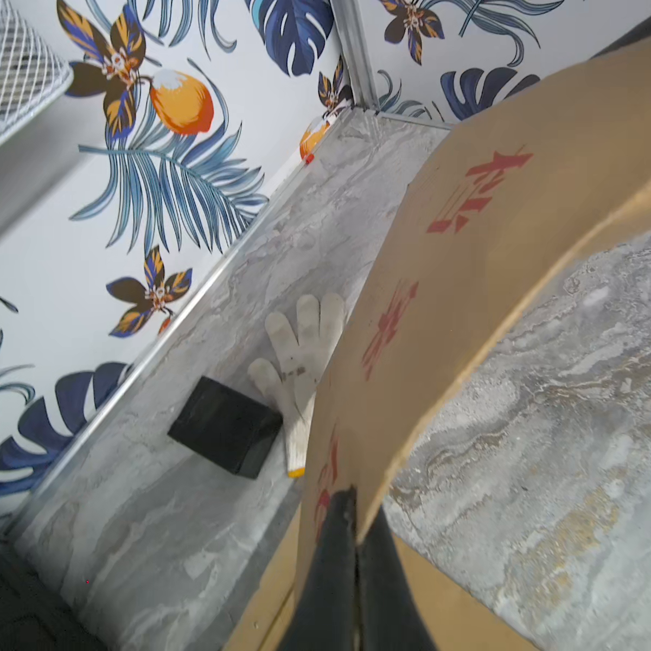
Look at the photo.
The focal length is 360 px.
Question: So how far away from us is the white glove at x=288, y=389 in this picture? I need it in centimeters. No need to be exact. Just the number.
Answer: 43

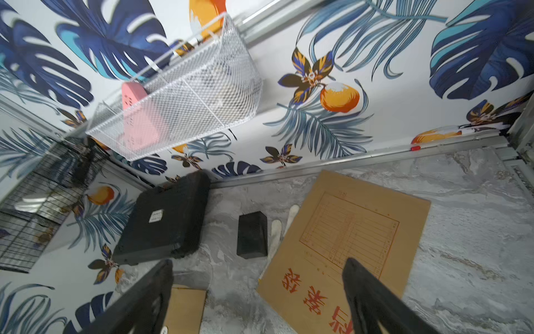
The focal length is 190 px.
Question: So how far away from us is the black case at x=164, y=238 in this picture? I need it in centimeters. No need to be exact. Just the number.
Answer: 60

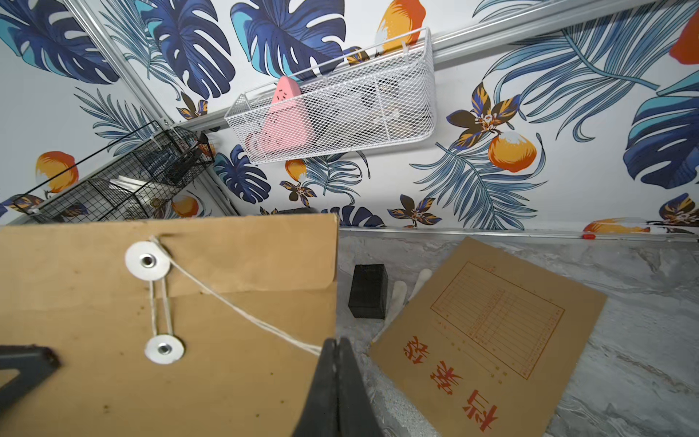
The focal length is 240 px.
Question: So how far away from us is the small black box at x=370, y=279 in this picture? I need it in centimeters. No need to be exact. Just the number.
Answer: 54

